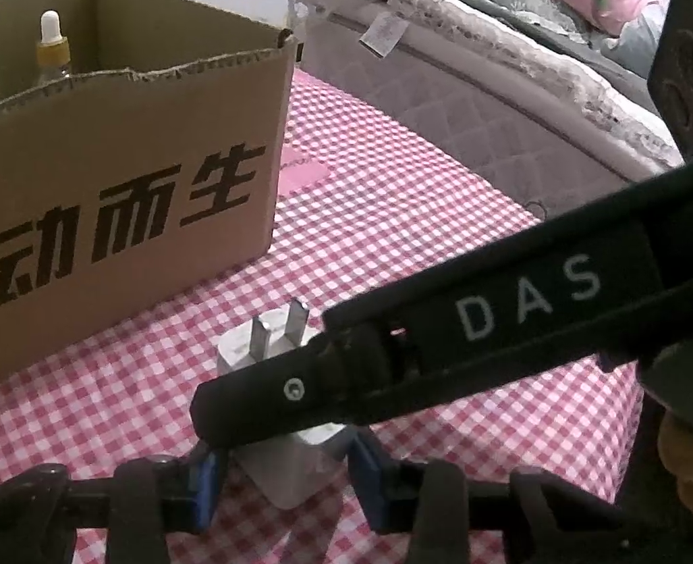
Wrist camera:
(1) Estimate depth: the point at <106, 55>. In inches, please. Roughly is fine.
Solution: Close to 11 in.
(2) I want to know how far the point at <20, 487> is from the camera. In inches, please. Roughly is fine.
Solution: Roughly 3 in from the viewpoint.
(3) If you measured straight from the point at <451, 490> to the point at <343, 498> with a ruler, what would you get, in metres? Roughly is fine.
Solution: The distance is about 0.09 m.
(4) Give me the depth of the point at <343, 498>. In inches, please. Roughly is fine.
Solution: The depth is 6 in.
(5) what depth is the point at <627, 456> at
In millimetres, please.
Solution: Maybe 199 mm.
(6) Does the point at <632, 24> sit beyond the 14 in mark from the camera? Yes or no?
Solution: yes
